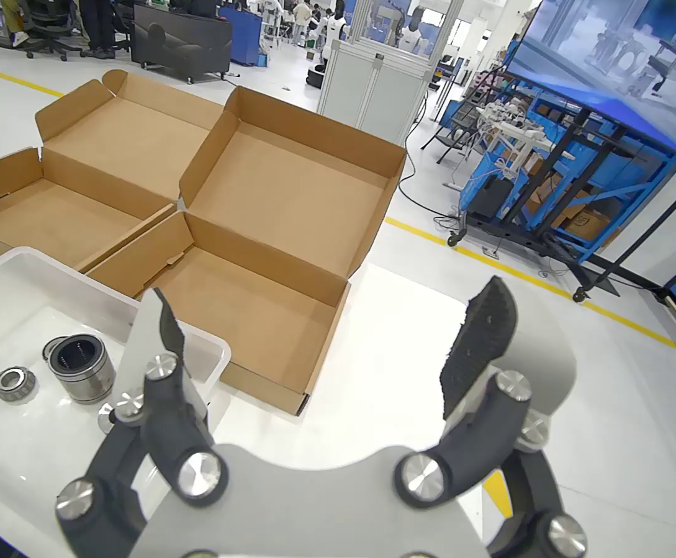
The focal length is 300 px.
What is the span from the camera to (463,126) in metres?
3.419

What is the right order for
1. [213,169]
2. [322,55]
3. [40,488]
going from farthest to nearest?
1. [322,55]
2. [213,169]
3. [40,488]

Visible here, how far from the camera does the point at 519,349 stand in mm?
79

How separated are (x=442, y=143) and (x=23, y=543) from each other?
4477mm

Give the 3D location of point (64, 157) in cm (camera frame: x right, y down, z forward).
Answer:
(-51.0, -22.7, 50.4)

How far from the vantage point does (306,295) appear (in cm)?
52.6

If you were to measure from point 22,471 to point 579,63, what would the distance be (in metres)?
2.492

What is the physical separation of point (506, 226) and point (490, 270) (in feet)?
1.489

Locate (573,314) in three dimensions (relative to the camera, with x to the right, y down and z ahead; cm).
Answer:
(151.3, 22.9, 190.0)

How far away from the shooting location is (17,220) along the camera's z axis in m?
0.450

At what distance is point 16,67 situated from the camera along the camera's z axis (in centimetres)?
220.9

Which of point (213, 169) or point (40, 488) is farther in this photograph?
point (213, 169)

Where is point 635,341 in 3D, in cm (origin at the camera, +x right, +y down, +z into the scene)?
(193.8, 40.7, 187.8)

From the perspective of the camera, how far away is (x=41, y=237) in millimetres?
443

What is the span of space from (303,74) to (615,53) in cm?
453.4

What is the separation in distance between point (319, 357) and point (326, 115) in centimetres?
305.6

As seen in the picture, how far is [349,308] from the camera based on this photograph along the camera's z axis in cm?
53.9

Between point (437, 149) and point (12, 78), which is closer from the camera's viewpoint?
point (12, 78)

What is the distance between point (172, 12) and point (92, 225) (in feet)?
11.526

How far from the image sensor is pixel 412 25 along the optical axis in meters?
2.485

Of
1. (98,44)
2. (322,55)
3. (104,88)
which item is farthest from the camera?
(322,55)

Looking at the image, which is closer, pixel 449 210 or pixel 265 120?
pixel 265 120

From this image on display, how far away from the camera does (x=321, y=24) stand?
4206mm
